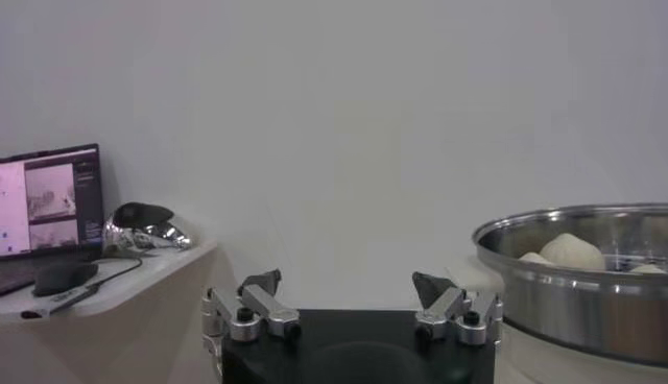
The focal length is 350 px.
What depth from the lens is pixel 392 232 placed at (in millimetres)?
749

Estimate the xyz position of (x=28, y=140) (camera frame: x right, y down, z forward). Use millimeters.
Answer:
(-790, -148, 882)

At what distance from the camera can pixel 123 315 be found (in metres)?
0.874

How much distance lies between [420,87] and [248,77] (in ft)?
1.247

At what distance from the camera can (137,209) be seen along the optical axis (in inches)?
30.03

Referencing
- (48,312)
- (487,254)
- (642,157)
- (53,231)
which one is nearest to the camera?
(487,254)

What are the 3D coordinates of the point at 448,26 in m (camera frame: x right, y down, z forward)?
(0.235, -0.352, 0.705)

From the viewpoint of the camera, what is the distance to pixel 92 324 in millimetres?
892

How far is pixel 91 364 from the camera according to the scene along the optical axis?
35.52 inches

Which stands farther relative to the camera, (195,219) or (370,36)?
(195,219)

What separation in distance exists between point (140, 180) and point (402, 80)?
66.2 cm

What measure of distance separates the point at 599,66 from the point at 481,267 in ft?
1.834

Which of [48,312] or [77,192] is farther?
[77,192]

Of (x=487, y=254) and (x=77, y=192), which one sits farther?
(x=77, y=192)

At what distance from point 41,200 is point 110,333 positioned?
0.375 metres

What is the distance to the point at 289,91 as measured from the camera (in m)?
0.766

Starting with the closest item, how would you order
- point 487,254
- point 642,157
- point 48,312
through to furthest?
1. point 487,254
2. point 48,312
3. point 642,157

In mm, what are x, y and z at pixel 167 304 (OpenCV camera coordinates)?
(-415, 265, 853)

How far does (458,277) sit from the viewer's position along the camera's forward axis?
0.378 metres

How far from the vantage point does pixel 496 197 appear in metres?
0.712

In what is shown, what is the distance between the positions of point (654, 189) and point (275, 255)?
783 millimetres

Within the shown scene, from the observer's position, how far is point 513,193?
707mm

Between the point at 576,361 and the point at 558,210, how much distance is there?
26.9 centimetres
